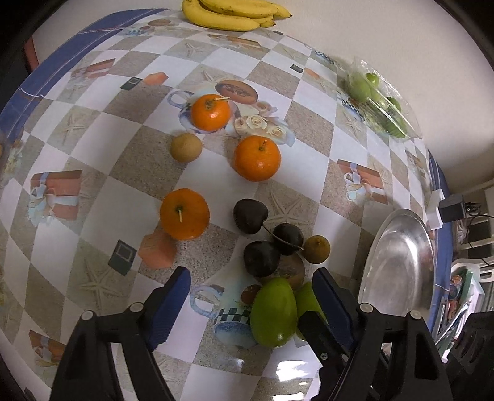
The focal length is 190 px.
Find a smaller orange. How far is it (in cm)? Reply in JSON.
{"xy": [210, 112], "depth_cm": 14.3}
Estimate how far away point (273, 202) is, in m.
0.173
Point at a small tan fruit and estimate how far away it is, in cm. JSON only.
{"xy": [186, 148], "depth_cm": 13.9}
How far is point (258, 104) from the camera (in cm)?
19.2
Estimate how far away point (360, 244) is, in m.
0.193
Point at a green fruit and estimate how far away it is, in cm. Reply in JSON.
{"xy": [273, 315], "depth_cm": 12.1}
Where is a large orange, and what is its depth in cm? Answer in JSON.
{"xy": [258, 156], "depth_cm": 14.2}
